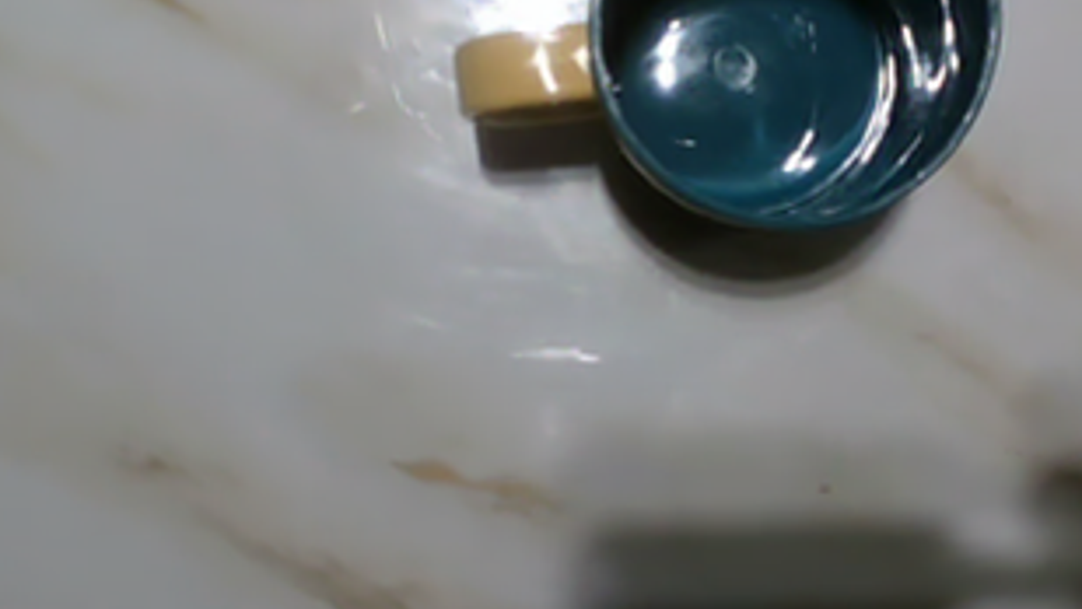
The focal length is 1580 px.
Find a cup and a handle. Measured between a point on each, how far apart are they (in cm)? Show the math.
Cup: at (782, 47), depth: about 41.9 cm
Handle: at (526, 68), depth: about 33.9 cm
Gap across the image: about 6.6 cm
Depth gap = 41.9 - 33.9 = 8.0 cm
Total distance = sqrt(gap across the image^2 + depth gap^2) = sqrt(6.6^2 + 8.0^2) = 10.4 cm
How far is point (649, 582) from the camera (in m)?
0.430
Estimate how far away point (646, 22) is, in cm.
41.6
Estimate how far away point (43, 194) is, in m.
0.418
